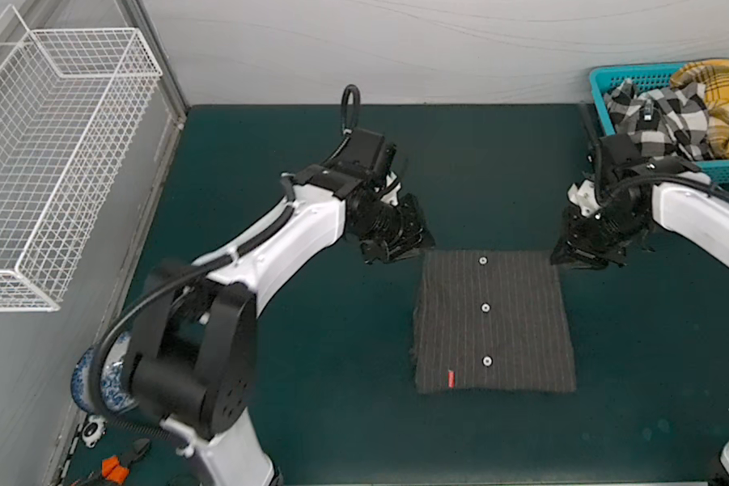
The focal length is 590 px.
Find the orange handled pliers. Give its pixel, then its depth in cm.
(114, 470), 78.1 cm
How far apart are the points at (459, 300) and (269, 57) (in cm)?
61.1
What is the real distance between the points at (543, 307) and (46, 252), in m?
0.66
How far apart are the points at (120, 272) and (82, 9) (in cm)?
45.1
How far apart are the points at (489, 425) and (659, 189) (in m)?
0.42
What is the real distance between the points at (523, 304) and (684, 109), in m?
0.49
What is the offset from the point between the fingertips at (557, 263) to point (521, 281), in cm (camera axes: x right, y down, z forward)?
-5.0, 3.6, 4.0
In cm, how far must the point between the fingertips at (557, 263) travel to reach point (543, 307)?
7.3
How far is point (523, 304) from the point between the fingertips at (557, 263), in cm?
8.4
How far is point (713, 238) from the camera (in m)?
0.60
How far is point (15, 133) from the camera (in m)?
0.75
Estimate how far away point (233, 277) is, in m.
0.50
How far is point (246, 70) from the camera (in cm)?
119.3
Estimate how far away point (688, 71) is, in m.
1.17
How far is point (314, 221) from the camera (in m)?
0.60
